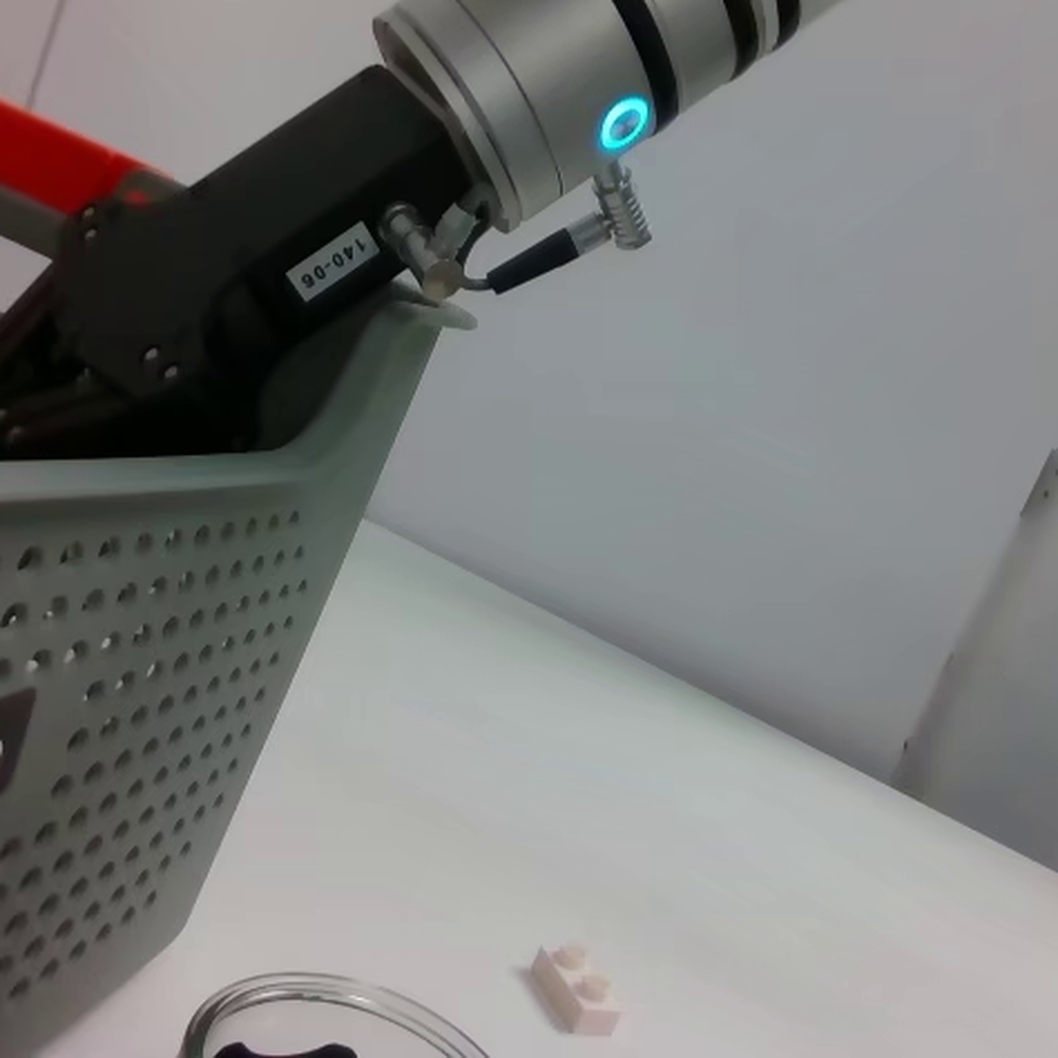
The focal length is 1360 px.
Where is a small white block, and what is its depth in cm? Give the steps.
Position in the image: (572, 989)
Edges: (549, 1010), (599, 973)
Size in pixels = sqrt((599 - 549)^2 + (1010 - 973)^2) = 62 px
True size: about 1.9 cm
Depth = focal length * true size / size in pixels = 1360 * 1.9 / 62 = 41.7 cm
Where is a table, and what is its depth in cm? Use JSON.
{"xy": [777, 878], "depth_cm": 60.4}
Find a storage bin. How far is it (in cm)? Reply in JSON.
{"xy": [65, 724], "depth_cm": 24.9}
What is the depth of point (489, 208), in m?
0.303
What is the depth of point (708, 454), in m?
0.854
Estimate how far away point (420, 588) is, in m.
0.808
